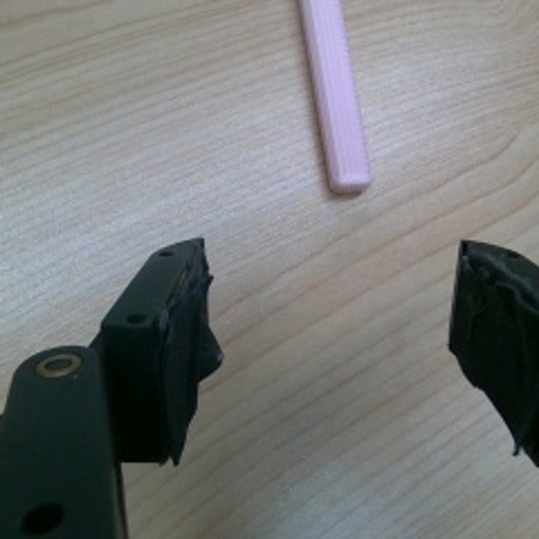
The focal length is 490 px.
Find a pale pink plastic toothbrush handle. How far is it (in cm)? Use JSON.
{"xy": [324, 28], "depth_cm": 14.5}
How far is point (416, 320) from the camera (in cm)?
14.6
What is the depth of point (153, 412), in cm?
7.3
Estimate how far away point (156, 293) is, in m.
0.079
